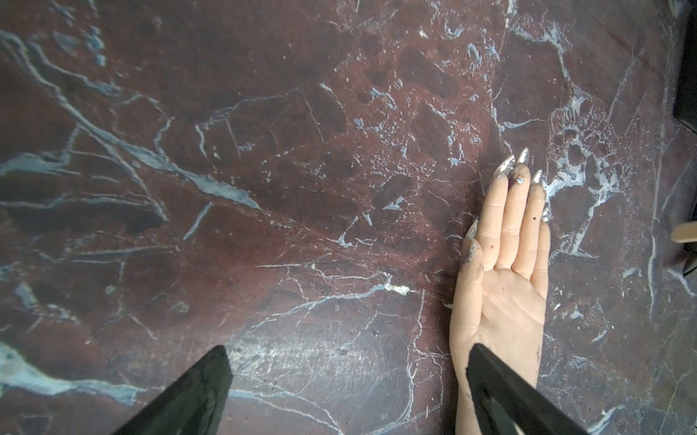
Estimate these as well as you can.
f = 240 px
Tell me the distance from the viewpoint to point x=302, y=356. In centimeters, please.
15

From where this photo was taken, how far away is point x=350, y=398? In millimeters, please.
165

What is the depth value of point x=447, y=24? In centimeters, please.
18

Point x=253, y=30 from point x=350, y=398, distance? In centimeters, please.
22

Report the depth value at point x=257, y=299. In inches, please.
5

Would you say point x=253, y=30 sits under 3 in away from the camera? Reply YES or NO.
NO

